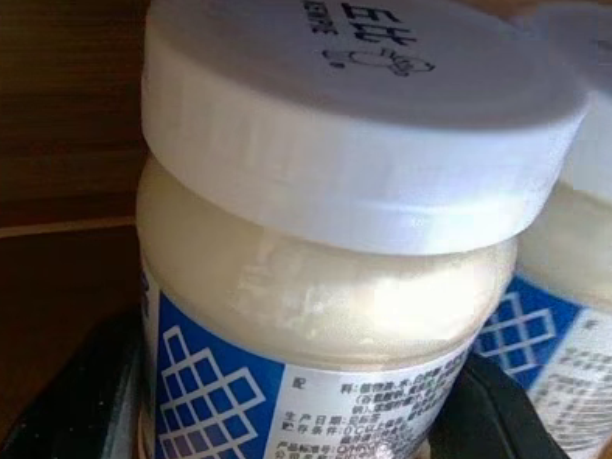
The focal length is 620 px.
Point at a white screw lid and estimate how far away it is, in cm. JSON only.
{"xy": [354, 114], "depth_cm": 5.6}
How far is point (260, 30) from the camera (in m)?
0.069
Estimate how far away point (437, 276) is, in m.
0.069
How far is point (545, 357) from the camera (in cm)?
10.3
